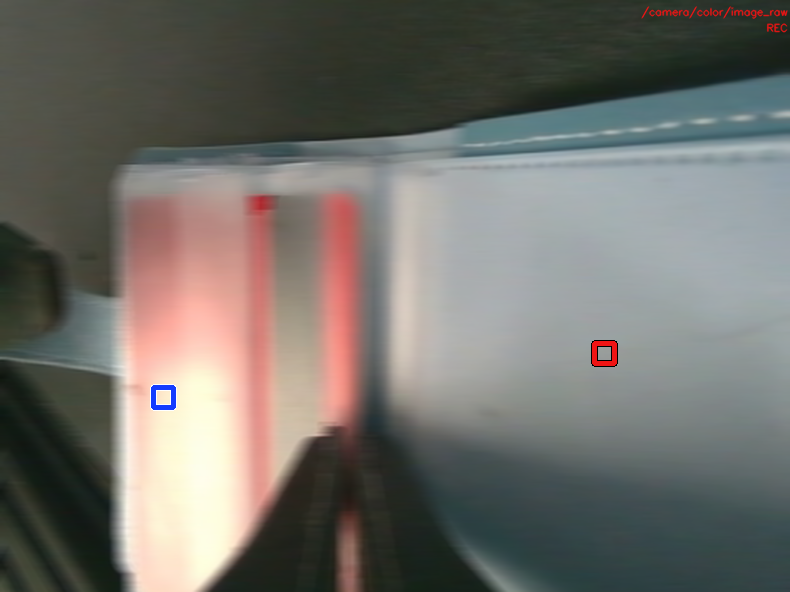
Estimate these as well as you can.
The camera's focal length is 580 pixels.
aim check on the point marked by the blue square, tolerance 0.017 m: no
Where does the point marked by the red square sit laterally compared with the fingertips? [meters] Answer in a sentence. The lateral move that lines the hand up with the point marked by the red square is 0.03 m to the right.
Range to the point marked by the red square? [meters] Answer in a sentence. Seen from the camera, the point marked by the red square lies at a depth of 0.07 m.
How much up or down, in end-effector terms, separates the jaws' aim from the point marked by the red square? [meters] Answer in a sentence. To line the gripper up with the point marked by the red square in its own frame, it must move 0.03 m up.
